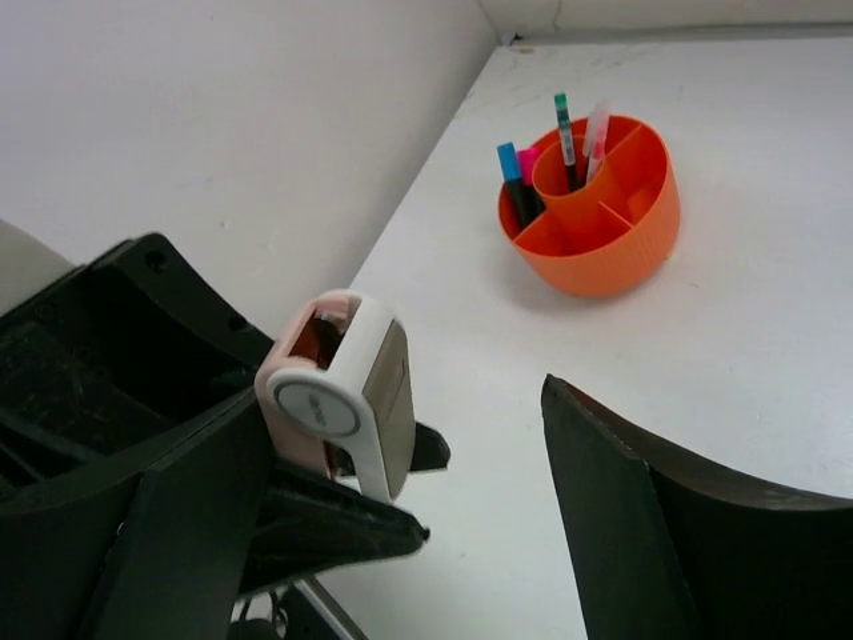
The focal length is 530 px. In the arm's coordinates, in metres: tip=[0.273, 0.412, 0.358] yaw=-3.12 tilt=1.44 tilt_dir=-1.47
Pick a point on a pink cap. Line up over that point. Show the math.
Pink cap: at (528, 156)
Going straight down, the gripper lands at: (410, 391)
Offset right in the picture ~ -0.017 m, ignoring height (the point only appears right of the landing spot because of the viewpoint)
Offset up in the picture ~ 0.315 m
Picture right, in the arm's axes = (cos(yaw), sin(yaw)) = (cos(-3.12), sin(-3.12)) = (-1.000, -0.022)
Picture up, in the arm's axes = (-sin(yaw), cos(yaw)) = (0.022, -1.000)
Move = offset right * picture right + offset up * picture up = -0.017 * (-1.000, -0.022) + 0.315 * (0.022, -1.000) = (0.024, -0.315) m
Goal = tip + move = (0.273, 0.412) + (0.024, -0.315) = (0.297, 0.097) m
Distance to move = sqrt(0.024**2 + (-0.315)**2) = 0.316 m
Lined up before the move (within 0.02 m)? 0.316 >= 0.02, so no
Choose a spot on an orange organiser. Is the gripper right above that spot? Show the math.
Orange organiser: at (584, 234)
Going straight down, the gripper lands at: (410, 391)
Offset right in the picture ~ 0.008 m
Offset up in the picture ~ 0.244 m
Picture right, in the arm's axes = (cos(yaw), sin(yaw)) = (cos(-3.12), sin(-3.12)) = (-1.000, -0.022)
Picture up, in the arm's axes = (-sin(yaw), cos(yaw)) = (0.022, -1.000)
Move = offset right * picture right + offset up * picture up = 0.008 * (-1.000, -0.022) + 0.244 * (0.022, -1.000) = (-0.003, -0.244) m
Goal = tip + move = (0.273, 0.412) + (-0.003, -0.244) = (0.270, 0.168) m
Distance to move = sqrt((-0.003)**2 + (-0.244)**2) = 0.244 m
Lined up (within 0.02 m)? 0.244 >= 0.02, so no
